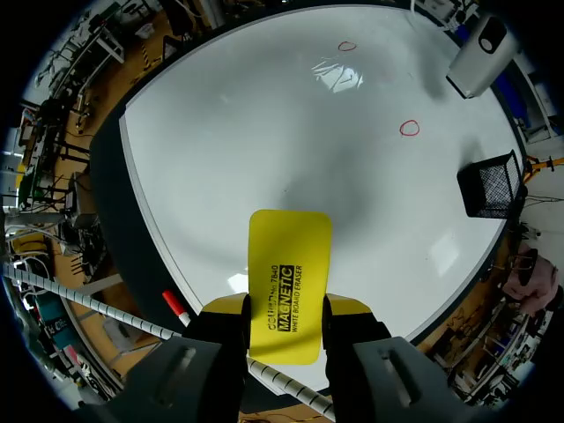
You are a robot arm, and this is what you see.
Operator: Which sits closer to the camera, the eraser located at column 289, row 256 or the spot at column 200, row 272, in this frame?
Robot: eraser located at column 289, row 256
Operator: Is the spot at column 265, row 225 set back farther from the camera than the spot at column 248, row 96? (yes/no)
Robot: no
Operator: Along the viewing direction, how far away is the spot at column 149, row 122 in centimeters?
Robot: 19.6
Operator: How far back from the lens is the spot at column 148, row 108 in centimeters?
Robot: 19.7
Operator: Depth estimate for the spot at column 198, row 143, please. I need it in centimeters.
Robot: 19.3
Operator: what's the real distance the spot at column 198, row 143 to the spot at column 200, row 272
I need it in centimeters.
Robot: 15.4
